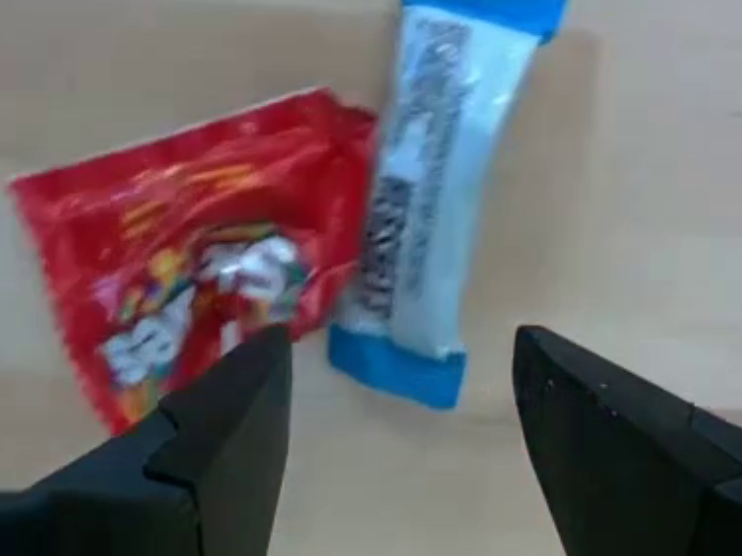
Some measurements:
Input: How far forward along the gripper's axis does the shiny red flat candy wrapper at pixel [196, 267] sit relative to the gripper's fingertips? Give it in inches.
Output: Roughly 1.2 inches.
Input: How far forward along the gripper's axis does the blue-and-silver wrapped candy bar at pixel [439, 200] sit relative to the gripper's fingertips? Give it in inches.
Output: Roughly 1.2 inches.
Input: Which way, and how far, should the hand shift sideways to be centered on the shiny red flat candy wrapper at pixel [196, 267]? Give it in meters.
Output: Left by 0.045 meters.
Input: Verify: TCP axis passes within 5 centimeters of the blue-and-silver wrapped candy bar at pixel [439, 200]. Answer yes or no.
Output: Yes.
